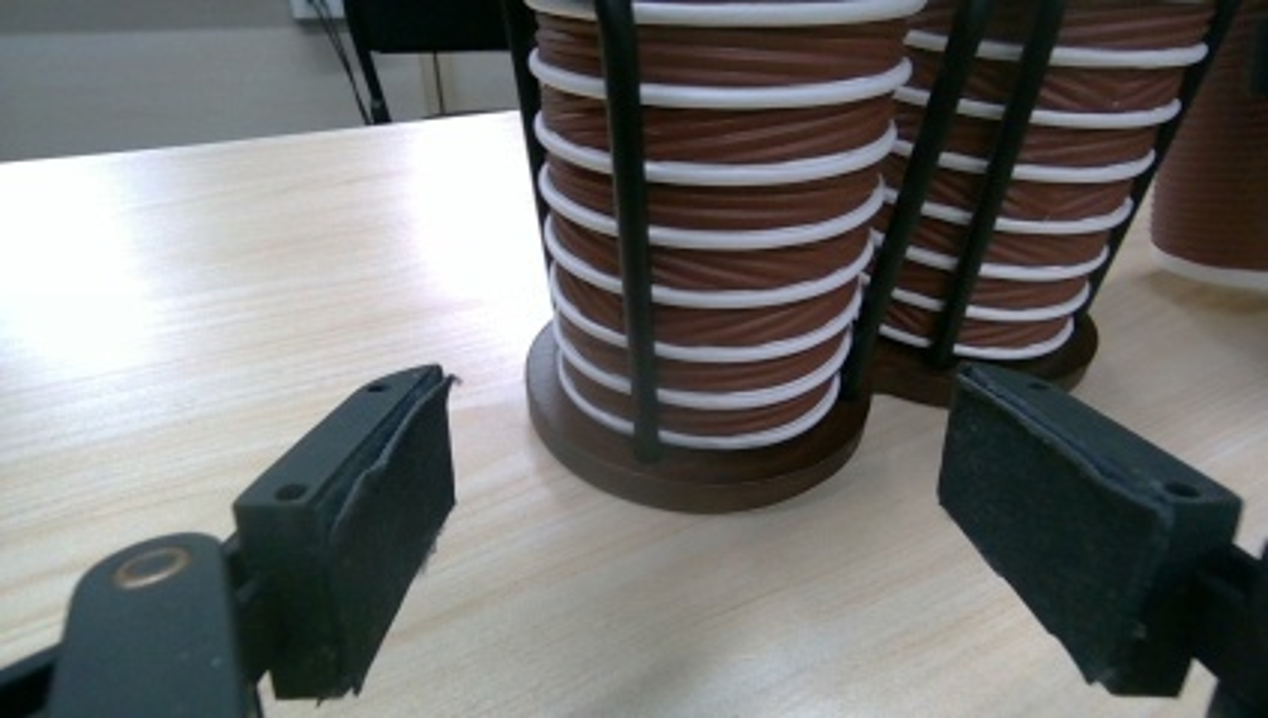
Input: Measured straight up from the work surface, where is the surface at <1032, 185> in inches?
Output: 2.8 in.
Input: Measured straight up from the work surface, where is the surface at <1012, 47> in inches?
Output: 4.1 in.
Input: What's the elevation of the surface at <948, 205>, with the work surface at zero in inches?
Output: 2.5 in.
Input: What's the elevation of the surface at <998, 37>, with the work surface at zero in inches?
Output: 4.2 in.
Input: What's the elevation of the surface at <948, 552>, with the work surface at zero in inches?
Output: 0.0 in.
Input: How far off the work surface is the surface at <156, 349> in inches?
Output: 0.0 in.
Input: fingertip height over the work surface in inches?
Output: 2.4 in.
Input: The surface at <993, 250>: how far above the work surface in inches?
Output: 2.0 in.
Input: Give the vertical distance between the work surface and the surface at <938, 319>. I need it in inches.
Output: 1.1 in.
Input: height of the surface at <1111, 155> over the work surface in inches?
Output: 3.1 in.
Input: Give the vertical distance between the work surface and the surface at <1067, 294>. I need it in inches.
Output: 1.5 in.
